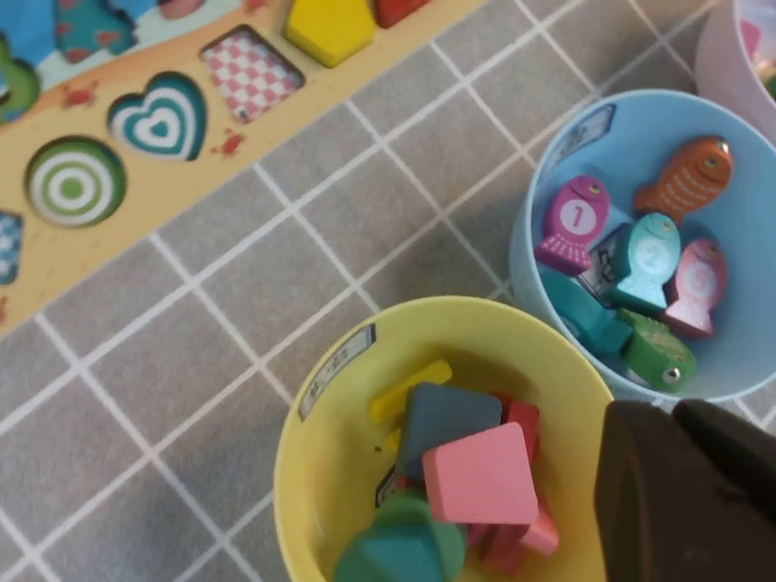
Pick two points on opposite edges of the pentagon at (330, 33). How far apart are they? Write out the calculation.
Physical size ≈ 3.9 cm
Opposite edges: (283, 33), (374, 33)
Apparent size = 374 − 283 = 91 px
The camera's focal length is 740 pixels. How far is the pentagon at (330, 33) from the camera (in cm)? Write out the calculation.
Depth = focal length × physical size / apparent size = 740 × 3.9 / 91 = 31.7 cm
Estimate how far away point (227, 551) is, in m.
0.27
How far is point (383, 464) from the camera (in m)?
0.28
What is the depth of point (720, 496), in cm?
8.2
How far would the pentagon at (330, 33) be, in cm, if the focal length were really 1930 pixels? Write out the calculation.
Depth = focal length × physical size / apparent size = 1930 × 3.9 / 91 = 82.7 cm
